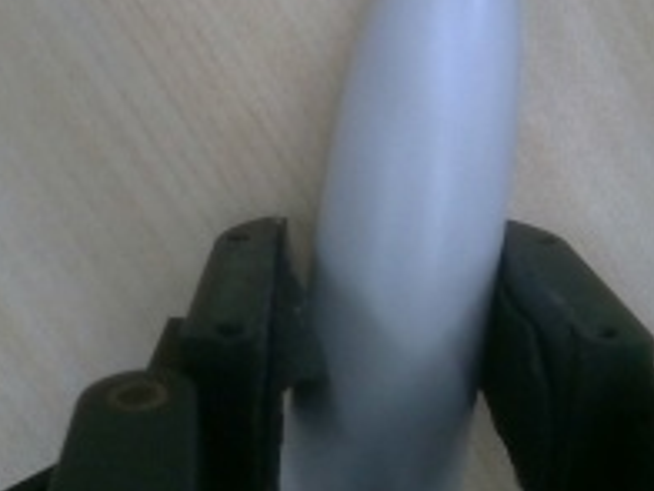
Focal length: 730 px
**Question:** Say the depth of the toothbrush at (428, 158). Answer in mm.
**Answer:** around 81 mm

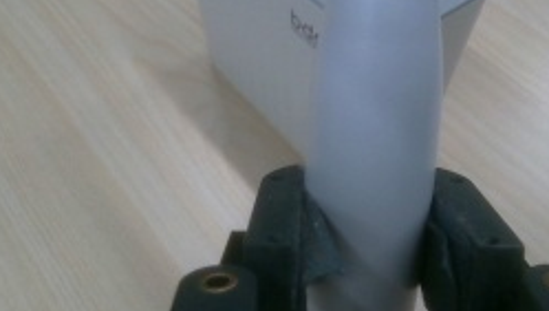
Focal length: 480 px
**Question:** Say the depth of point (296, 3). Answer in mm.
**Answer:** around 183 mm

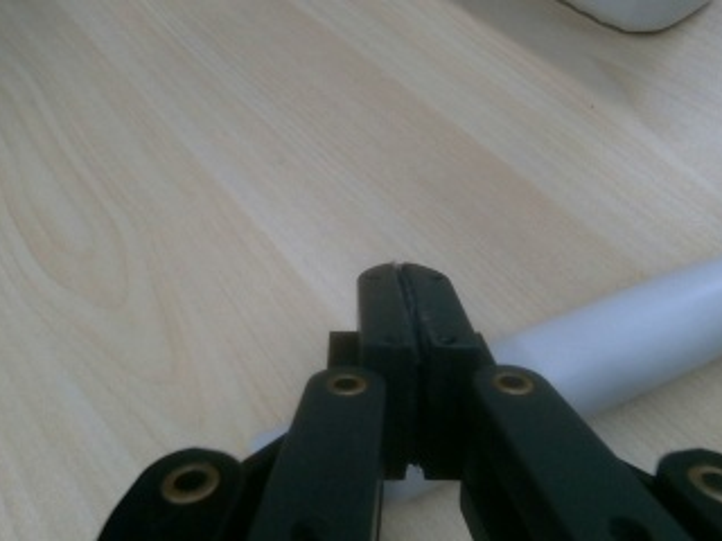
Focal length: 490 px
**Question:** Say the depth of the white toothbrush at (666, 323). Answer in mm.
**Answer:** around 125 mm

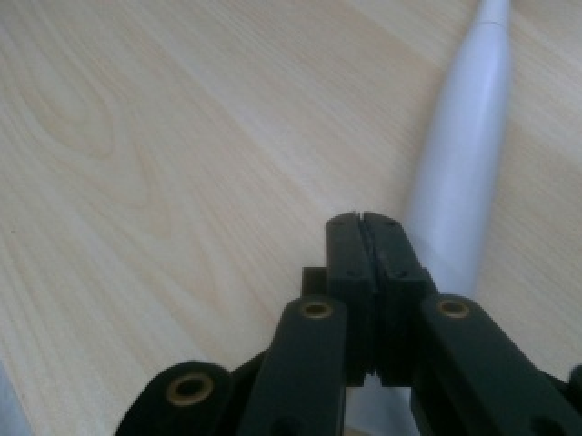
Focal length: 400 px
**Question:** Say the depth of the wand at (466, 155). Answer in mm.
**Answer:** around 133 mm

